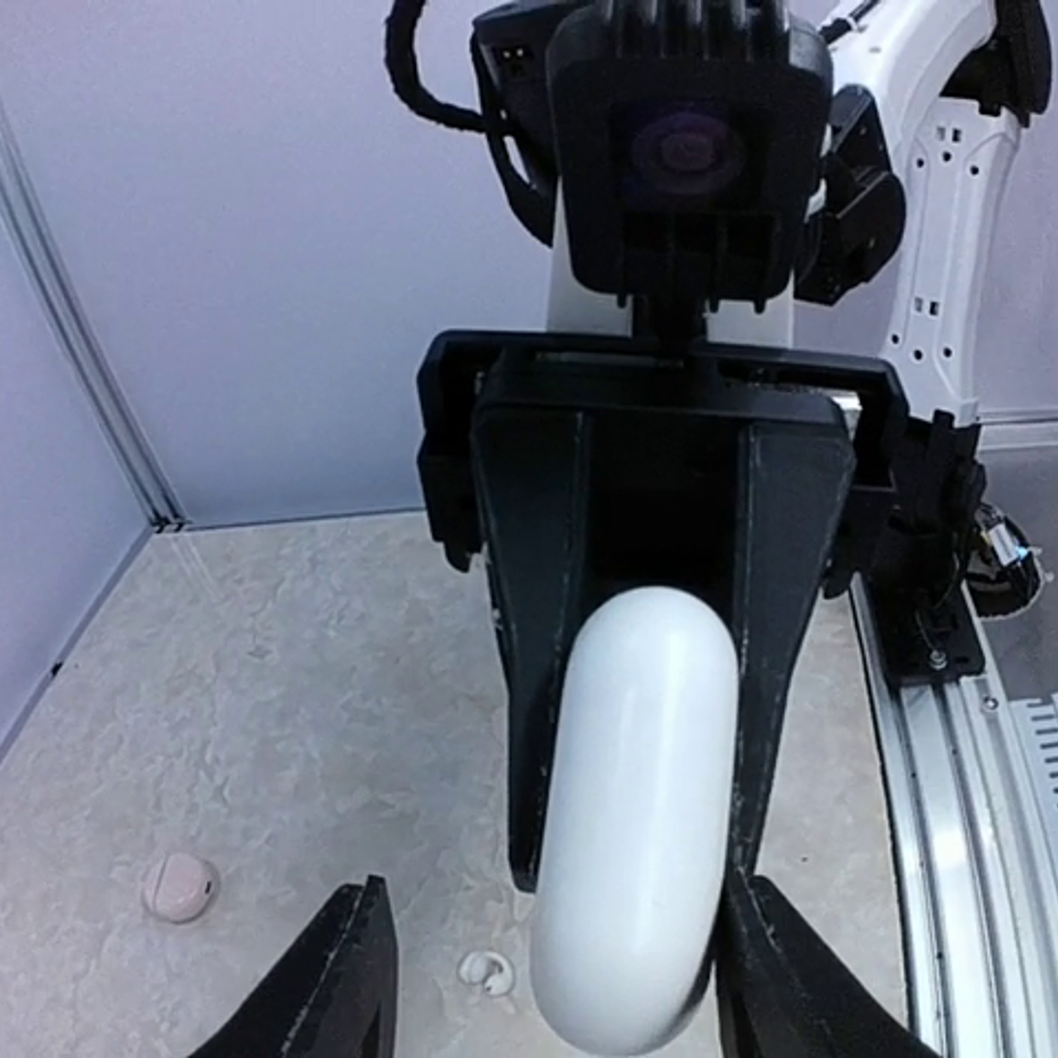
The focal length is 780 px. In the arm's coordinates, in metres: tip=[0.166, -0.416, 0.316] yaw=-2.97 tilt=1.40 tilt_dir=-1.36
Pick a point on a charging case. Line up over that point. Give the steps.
Charging case: pixel (633, 836)
Where the gripper would land: (551, 915)
Gap right in the image ≈ 0.013 m
Gap up in the image ≈ 0.002 m
Image right, in the arm's axes = (cos(yaw), sin(yaw)) = (cos(-2.97), sin(-2.97)) = (-0.985, -0.171)
Image up, in the arm's axes = (-sin(yaw), cos(yaw)) = (0.171, -0.985)
Move = gap right * image right + gap up * image up = 0.013 * (-0.985, -0.171) + 0.002 * (0.171, -0.985) = (-0.012, -0.004) m
New position = tip + move = (0.166, -0.416) + (-0.012, -0.004) = (0.154, -0.420) m
Distance to move = sqrt((-0.012)^2 + (-0.004)^2) = 0.013 m
Already lined up (within 0.02 m)? 0.013 < 0.02, so yes
